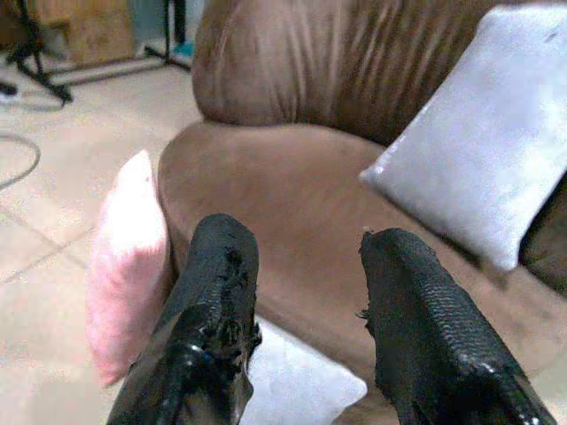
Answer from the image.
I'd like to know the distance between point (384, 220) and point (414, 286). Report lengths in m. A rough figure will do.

0.52 metres.

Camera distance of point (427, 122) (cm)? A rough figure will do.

58 centimetres.

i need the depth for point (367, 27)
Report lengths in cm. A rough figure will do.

76 centimetres.

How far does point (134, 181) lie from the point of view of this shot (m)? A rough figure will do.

0.64 metres.

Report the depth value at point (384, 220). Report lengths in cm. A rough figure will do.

57 centimetres.

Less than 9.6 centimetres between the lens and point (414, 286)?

Yep.

